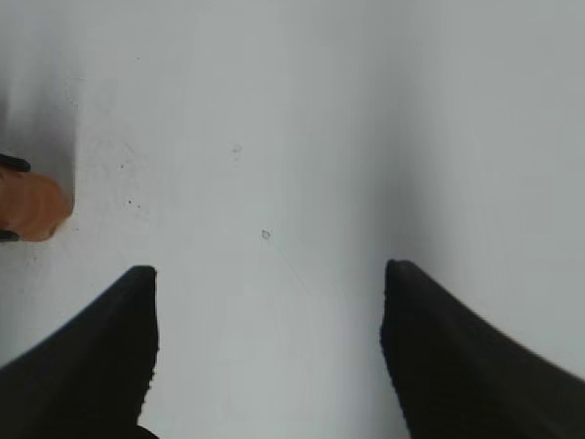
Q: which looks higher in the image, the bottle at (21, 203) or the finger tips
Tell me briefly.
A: In the image, the bottle at (21, 203) appears higher than the finger tips.
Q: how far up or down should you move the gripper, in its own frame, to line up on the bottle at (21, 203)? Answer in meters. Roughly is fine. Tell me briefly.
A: It's 0.09 metres down in the gripper's frame.
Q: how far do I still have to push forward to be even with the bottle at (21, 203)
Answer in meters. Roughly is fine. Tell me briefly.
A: 0.25 metres ahead.
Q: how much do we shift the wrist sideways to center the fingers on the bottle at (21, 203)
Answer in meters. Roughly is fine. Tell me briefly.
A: Around 0.19 metres left.
